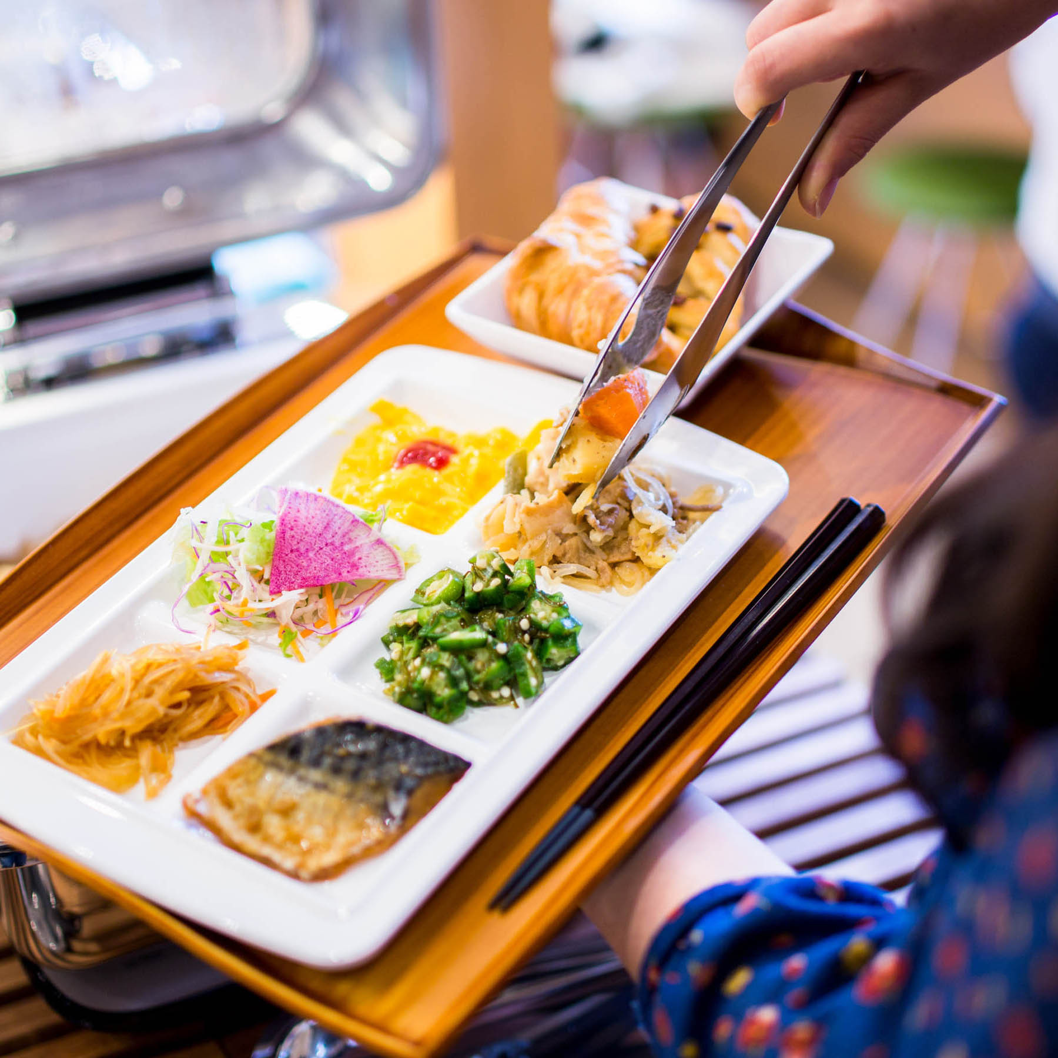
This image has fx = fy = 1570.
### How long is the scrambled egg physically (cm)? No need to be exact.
Roughly 7 cm.

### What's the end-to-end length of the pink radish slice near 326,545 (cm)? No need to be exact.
About 5 cm, I think.

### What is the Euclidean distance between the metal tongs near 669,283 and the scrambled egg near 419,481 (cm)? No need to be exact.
Close to 13 cm.

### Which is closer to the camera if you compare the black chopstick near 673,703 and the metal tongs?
The black chopstick sits closer.

